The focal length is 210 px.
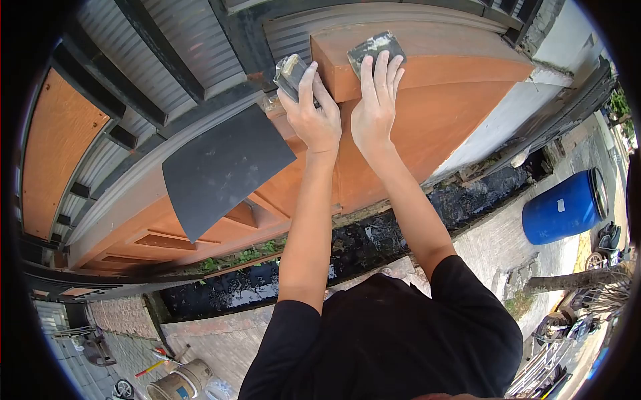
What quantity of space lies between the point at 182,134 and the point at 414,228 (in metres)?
0.513

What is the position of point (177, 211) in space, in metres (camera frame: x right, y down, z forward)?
(-0.317, 0.023, 0.346)

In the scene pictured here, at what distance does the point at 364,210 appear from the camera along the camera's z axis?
158.9 centimetres

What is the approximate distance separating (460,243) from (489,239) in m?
0.316

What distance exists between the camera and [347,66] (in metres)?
0.242

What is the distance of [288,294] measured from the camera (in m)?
0.311

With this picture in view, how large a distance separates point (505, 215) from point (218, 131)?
1.978m

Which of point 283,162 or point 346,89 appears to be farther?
point 283,162

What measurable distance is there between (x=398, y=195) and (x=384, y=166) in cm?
6.1

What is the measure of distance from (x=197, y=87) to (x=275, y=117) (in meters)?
0.168

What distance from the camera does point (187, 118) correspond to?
29.2 centimetres

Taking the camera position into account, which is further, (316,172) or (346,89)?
(316,172)

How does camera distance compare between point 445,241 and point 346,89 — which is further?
point 445,241

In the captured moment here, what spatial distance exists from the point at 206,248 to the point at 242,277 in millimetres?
754

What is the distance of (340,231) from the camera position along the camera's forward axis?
5.821 feet

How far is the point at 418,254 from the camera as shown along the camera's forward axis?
0.375 metres

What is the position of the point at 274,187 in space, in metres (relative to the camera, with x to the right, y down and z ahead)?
(-0.176, -0.042, 0.650)

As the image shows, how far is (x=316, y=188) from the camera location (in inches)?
13.44

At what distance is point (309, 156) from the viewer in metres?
0.362

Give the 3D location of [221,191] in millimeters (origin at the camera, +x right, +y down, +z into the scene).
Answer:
(-201, -17, 348)

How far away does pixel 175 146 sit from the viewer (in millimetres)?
365
